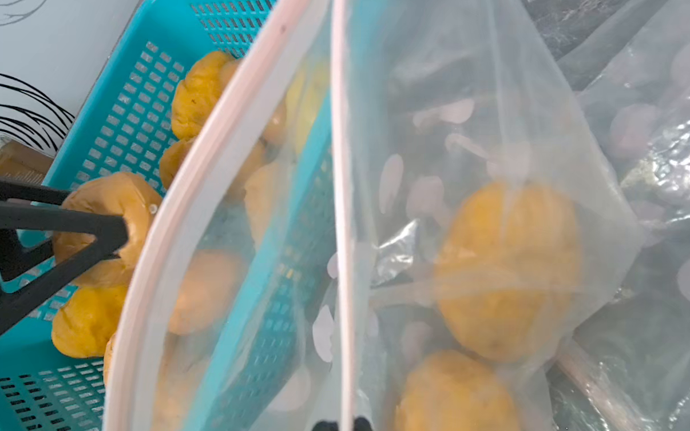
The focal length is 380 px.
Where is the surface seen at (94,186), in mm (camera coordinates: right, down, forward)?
(-163, -18, 248)

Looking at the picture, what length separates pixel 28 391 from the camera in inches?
10.95

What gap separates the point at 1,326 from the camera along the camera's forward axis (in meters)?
0.18

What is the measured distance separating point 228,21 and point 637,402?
37.9 cm

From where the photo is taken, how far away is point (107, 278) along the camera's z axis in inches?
9.14

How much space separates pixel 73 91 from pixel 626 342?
2.547 feet

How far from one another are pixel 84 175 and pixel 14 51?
0.39m

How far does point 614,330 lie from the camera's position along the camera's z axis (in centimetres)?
20.1

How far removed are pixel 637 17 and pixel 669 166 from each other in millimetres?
101

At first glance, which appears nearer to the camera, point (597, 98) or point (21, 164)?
point (597, 98)

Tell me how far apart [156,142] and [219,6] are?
13.8cm

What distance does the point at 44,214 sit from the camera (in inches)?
7.61

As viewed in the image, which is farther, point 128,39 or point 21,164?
point 21,164

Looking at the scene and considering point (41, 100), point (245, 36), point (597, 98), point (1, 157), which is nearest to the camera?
point (597, 98)

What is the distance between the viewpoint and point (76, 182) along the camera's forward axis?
1.106ft

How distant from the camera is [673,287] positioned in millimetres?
195

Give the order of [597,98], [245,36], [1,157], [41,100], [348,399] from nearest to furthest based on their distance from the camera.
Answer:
[348,399] < [597,98] < [245,36] < [1,157] < [41,100]

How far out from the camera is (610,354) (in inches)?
7.83

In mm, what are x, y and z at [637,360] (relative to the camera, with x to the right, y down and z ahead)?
(146, 68, 193)

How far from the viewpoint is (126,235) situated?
0.23m

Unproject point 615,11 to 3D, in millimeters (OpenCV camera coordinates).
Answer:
(181, -128, 261)

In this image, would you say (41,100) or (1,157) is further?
(41,100)

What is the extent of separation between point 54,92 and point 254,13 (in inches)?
19.40
